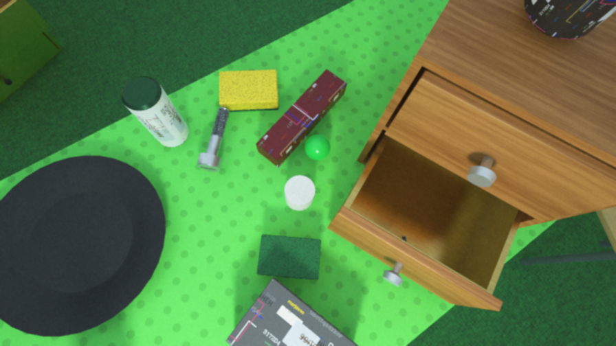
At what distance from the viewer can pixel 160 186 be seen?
1.751ft

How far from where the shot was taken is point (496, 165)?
0.35 m

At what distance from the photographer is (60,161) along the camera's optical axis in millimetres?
516

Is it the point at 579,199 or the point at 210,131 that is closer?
the point at 579,199

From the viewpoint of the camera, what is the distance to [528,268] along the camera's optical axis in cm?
137.7

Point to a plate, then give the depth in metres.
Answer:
[77,244], 0.495 metres

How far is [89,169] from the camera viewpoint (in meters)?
0.52

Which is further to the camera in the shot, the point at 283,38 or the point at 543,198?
the point at 283,38

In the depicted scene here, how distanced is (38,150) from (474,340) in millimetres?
1975

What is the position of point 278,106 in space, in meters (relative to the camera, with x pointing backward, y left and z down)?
(-0.590, 0.053, -0.120)

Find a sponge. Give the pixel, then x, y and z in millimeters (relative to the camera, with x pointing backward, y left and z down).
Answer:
(289, 257), at (-476, 27, 122)

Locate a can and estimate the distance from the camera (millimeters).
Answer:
[155, 110], 445 millimeters

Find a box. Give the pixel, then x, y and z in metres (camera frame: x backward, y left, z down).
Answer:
[301,118], at (-0.545, 0.011, -0.091)

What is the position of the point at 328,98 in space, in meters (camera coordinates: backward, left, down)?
(-0.560, -0.035, -0.127)

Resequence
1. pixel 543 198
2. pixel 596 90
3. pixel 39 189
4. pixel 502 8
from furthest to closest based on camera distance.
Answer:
pixel 39 189, pixel 543 198, pixel 502 8, pixel 596 90

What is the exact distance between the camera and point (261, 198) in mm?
536

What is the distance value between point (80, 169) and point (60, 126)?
1.22 meters

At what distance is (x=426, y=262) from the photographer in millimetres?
386

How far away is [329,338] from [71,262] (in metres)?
0.39

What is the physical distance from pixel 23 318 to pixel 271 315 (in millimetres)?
344

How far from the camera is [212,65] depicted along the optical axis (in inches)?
63.10
